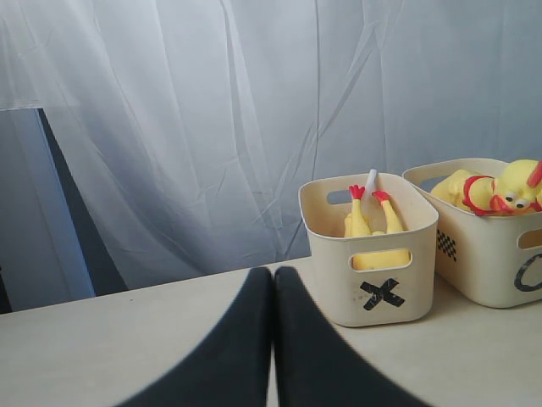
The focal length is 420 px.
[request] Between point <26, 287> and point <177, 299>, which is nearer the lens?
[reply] point <177, 299>
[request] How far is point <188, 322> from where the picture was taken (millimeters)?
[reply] roughly 637 mm
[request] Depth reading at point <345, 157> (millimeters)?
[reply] roughly 886 mm
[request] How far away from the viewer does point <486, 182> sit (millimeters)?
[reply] roughly 554 mm
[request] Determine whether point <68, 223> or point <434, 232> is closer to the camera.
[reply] point <434, 232>
